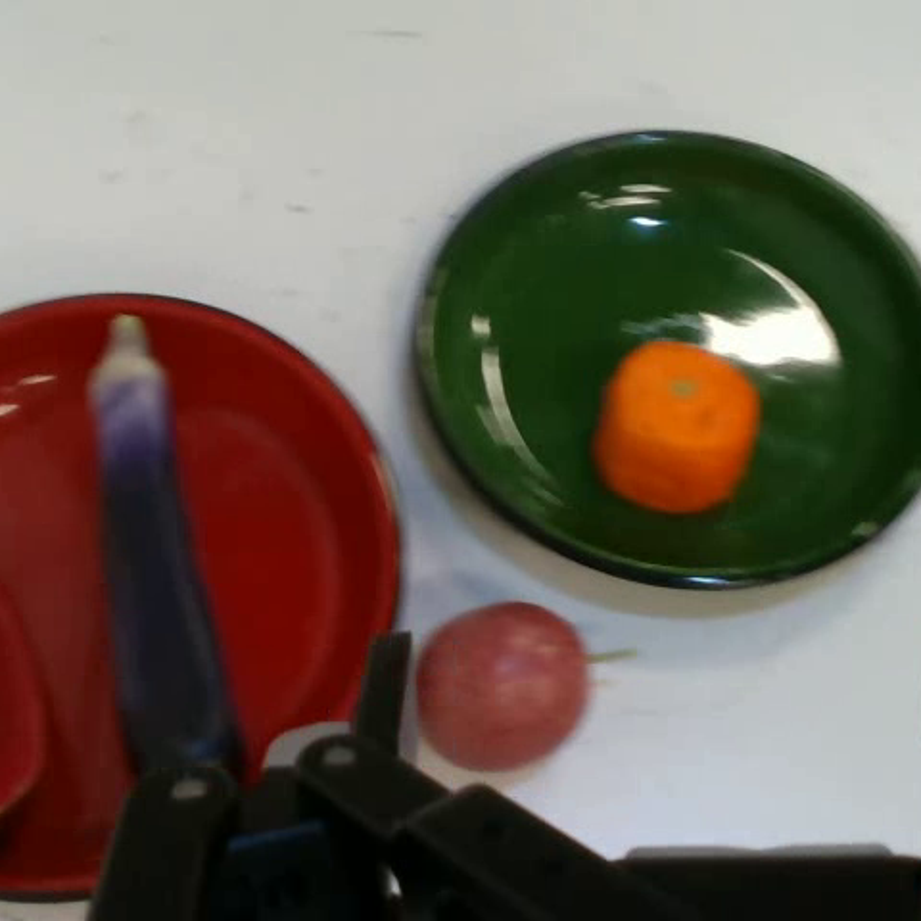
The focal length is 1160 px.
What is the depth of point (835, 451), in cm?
49.2
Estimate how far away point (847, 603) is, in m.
0.463
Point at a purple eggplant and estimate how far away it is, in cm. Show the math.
Location: (177, 710)
Edges: (104, 559), (191, 541)
Span in pixels = sqrt((191 - 104)^2 + (559 - 541)^2) = 89 px
Physical span: about 3.3 cm
Depth = focal length * physical span / span in pixels = 1160 * 3.3 / 89 = 43.0 cm
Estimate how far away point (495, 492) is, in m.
0.459
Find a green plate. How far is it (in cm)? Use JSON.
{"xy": [626, 240], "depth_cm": 54.6}
